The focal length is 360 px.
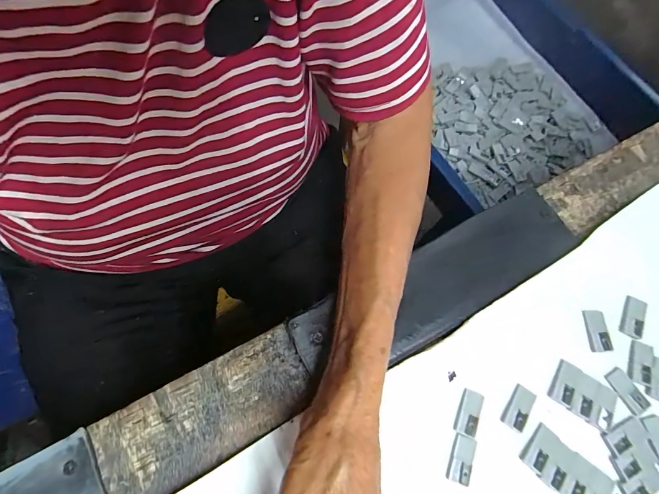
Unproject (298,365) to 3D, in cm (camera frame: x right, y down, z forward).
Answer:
(-2.2, 8.0, 24.2)

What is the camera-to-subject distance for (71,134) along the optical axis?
0.194m

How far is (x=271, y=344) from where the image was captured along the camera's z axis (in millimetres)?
245

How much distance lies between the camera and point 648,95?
0.488 m

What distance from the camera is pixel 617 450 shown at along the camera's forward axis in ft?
0.778

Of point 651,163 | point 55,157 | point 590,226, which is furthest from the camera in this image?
point 651,163

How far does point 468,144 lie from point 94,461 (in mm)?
499

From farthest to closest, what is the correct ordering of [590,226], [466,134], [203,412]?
[466,134] > [590,226] > [203,412]

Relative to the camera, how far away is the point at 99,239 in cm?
25.3

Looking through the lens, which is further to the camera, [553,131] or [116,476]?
[553,131]

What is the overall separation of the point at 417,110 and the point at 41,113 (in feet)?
0.731

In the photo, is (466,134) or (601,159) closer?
(601,159)

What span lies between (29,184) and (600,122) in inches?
26.27

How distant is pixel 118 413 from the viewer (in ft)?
0.754

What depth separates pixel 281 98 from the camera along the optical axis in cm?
23.6

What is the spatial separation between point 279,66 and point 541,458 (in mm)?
294

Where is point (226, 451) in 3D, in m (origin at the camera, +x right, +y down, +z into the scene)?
(-0.066, 0.129, 0.225)

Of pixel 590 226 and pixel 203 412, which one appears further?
pixel 590 226

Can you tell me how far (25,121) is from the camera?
18.0 centimetres

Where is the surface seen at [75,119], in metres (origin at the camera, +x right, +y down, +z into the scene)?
(-0.139, -0.070, 0.188)

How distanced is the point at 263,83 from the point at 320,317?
0.156 metres

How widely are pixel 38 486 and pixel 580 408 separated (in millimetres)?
342

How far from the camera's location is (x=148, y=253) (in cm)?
28.8
